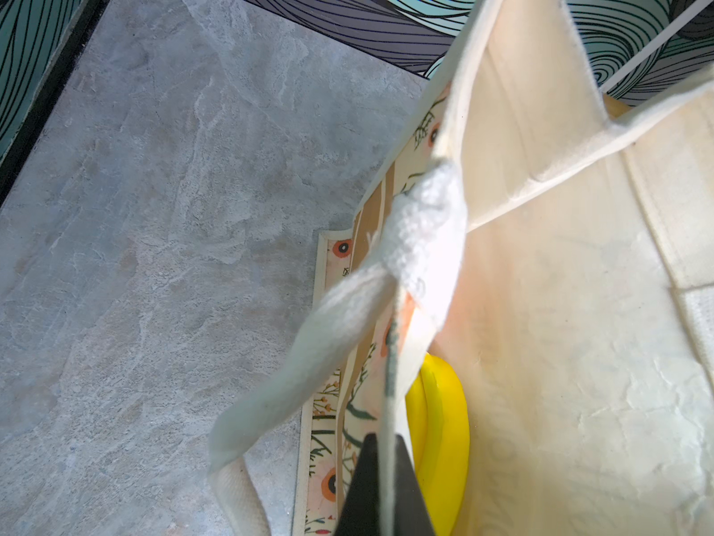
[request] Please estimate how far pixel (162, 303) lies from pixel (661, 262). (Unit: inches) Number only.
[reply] 15
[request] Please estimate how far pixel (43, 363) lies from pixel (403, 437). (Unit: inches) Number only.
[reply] 13
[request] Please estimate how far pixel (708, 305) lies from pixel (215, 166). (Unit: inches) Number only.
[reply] 17
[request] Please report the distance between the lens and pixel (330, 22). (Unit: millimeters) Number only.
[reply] 453
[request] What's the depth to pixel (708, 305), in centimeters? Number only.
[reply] 15
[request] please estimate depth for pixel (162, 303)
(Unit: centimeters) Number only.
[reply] 30
